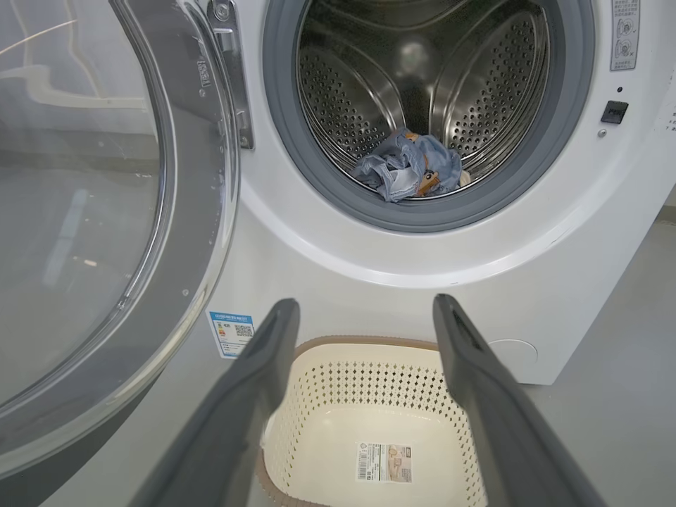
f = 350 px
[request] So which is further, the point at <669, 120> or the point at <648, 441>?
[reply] The point at <648, 441> is the farther one.
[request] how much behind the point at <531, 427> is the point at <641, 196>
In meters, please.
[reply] 0.281 m, approximately.
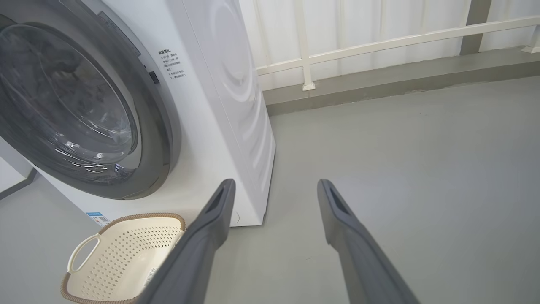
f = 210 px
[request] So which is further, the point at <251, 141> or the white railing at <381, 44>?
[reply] The white railing at <381, 44> is the farther one.
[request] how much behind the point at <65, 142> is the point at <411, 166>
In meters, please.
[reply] 0.147 m, approximately.
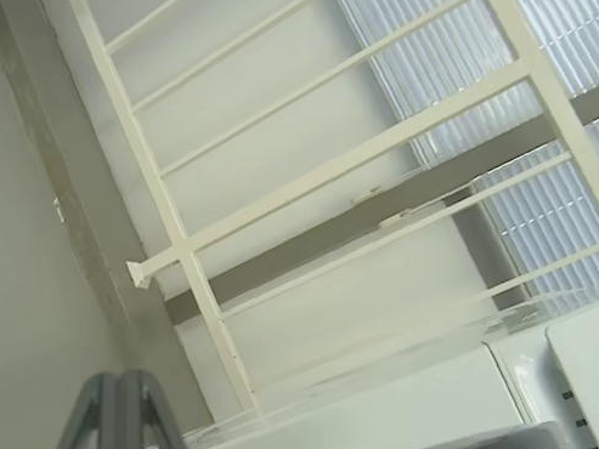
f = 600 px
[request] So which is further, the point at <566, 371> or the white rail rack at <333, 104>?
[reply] The white rail rack at <333, 104> is the farther one.
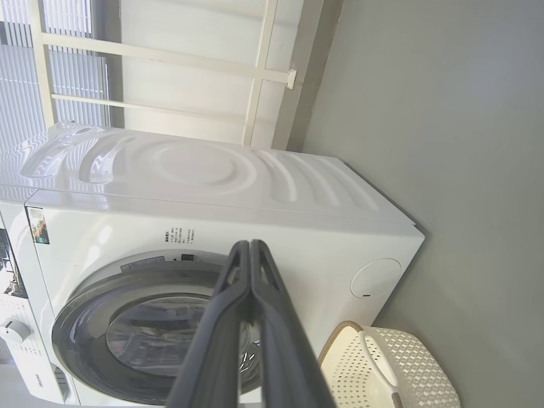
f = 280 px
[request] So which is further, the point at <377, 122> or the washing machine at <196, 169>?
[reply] The point at <377, 122> is the farther one.
